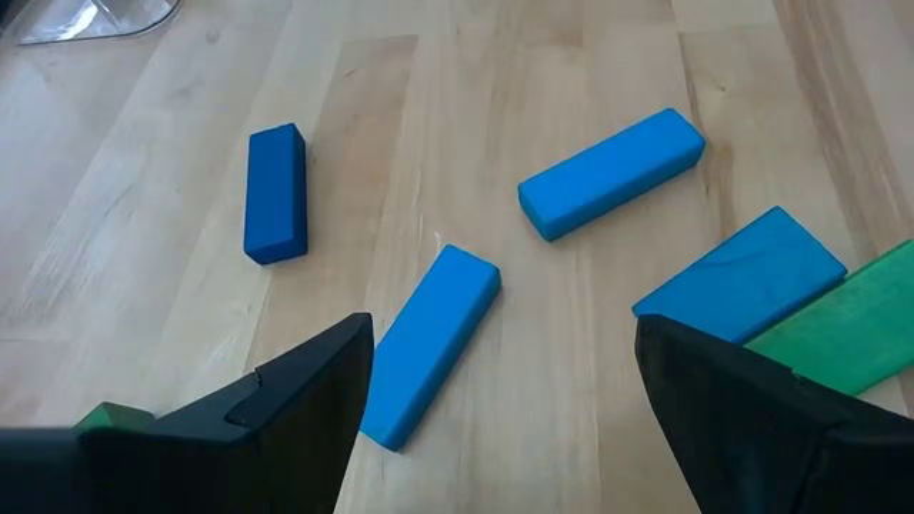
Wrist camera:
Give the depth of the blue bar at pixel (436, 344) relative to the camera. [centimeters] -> 16.6 centimeters.
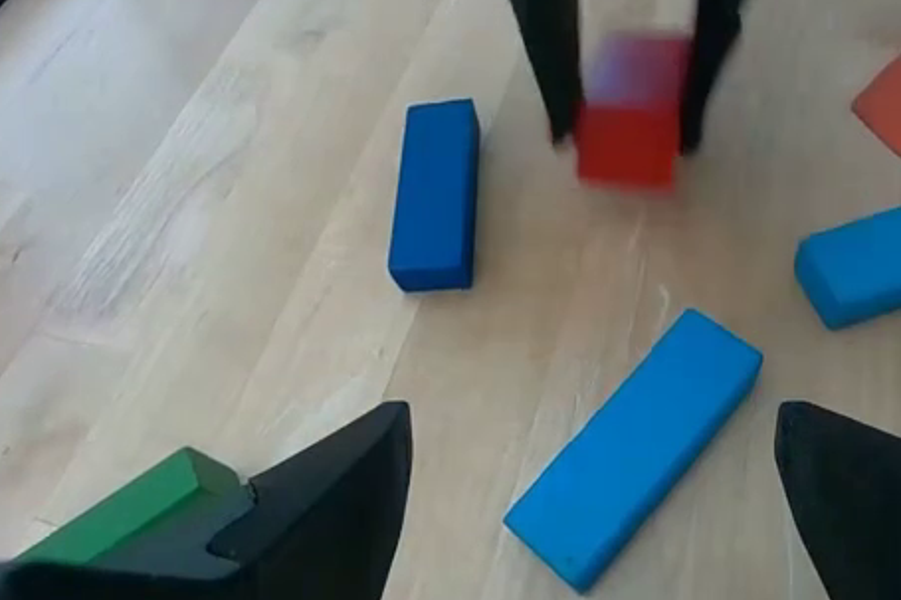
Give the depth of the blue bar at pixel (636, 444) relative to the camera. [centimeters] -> 16.0 centimeters.
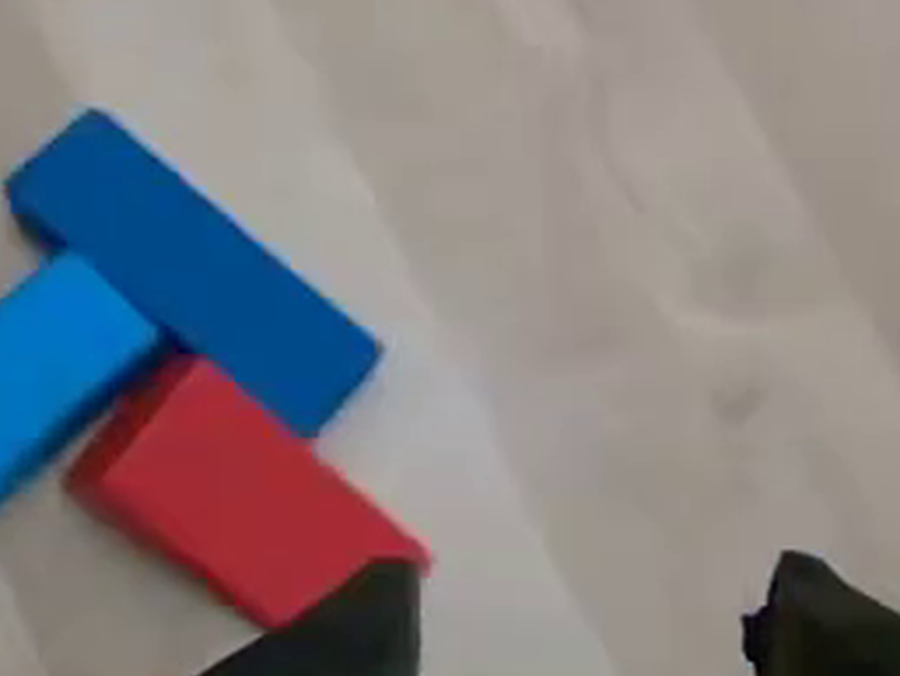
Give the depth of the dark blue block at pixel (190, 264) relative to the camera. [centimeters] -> 20.8 centimeters.
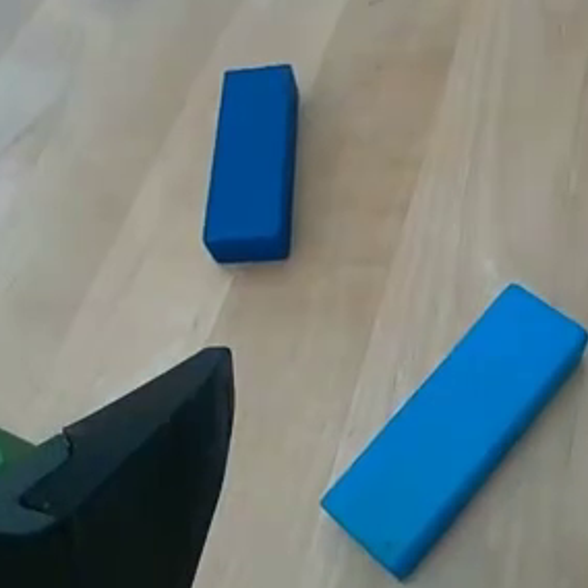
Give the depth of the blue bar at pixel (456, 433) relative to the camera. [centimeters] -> 16.1 centimeters.
